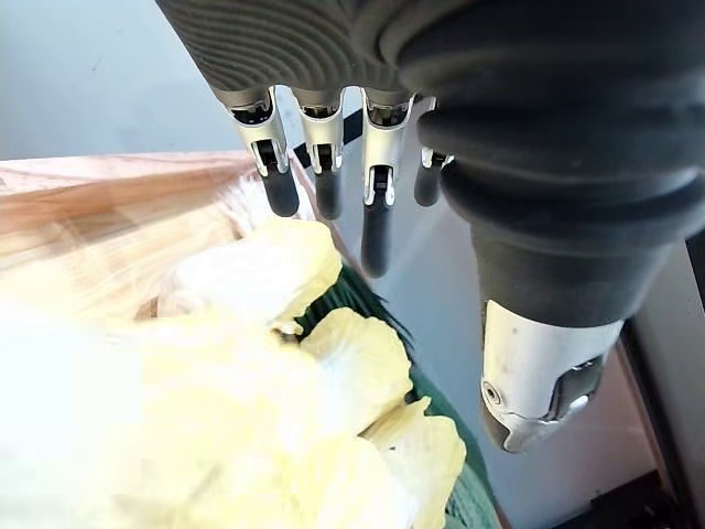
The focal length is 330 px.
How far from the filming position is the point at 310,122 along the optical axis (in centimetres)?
14.0

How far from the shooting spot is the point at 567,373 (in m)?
0.076

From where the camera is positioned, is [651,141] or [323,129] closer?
[651,141]

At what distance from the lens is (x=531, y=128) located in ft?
0.156

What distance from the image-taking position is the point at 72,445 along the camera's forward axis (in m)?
0.102

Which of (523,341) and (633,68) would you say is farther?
(523,341)

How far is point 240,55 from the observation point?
76mm

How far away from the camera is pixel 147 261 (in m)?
0.167

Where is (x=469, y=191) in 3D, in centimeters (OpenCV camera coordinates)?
(1.9, -1.5, 6.0)

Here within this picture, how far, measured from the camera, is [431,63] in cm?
5.1

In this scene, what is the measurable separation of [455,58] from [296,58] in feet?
0.136

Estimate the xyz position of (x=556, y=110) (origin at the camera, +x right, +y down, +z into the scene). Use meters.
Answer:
(0.026, -0.022, 0.045)

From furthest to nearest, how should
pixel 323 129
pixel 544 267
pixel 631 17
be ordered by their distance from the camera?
pixel 323 129, pixel 544 267, pixel 631 17

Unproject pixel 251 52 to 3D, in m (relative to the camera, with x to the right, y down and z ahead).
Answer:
(-0.024, -0.049, 0.074)

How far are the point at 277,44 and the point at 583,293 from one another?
7.9cm

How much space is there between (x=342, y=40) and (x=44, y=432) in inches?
5.53

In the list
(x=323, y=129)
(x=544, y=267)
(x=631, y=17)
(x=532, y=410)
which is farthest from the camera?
(x=323, y=129)

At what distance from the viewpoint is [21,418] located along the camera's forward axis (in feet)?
0.343

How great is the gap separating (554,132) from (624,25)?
1.3cm

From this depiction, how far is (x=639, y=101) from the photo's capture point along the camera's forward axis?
1.67 inches

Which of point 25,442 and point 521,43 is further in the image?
point 25,442

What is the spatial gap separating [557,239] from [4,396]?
0.162 metres

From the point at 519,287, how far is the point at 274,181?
11.8 cm
